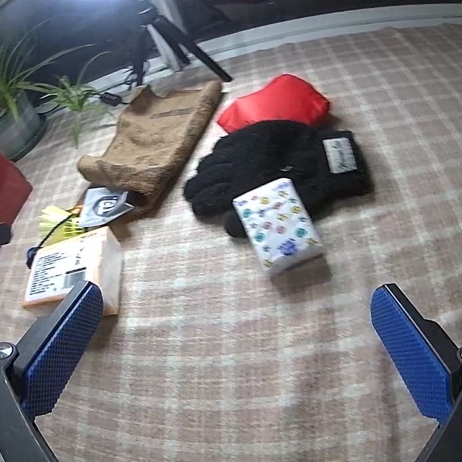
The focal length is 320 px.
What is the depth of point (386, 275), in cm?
24.2
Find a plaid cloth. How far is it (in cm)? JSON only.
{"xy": [415, 153], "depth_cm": 31.2}
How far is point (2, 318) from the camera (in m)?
0.320
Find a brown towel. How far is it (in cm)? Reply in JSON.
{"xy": [157, 137], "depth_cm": 44.3}
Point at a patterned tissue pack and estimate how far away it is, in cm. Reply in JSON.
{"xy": [281, 226], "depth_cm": 26.3}
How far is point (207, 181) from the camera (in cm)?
33.9
